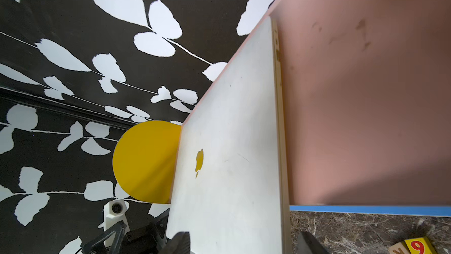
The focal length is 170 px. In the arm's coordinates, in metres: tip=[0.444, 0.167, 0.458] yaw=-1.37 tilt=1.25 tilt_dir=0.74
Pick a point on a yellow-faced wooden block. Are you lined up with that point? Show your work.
Yellow-faced wooden block: at (419, 246)
Where the gripper would land if it went straight down: (272, 238)
Gap right in the picture ≈ -0.035 m (measured parallel to the ground, though from here the point appears right of the landing spot)
Gap up in the picture ≈ -0.009 m
Picture right, in the arm's axes = (cos(yaw), sin(yaw)) = (cos(-1.37), sin(-1.37)) = (0.199, -0.980)
Picture up, in the arm's axes = (-sin(yaw), cos(yaw)) = (0.980, 0.199)
Move = gap right × picture right + gap up × picture up = -0.035 × (0.199, -0.980) + (-0.009) × (0.980, 0.199) = (-0.016, 0.033) m
Goal = tip + move = (0.444, 0.167) + (-0.016, 0.033) = (0.428, 0.200) m
Distance to move = √((-0.016)² + 0.033²) = 0.037 m
Lined up (within 0.02 m)? 0.037 ≥ 0.02, so no
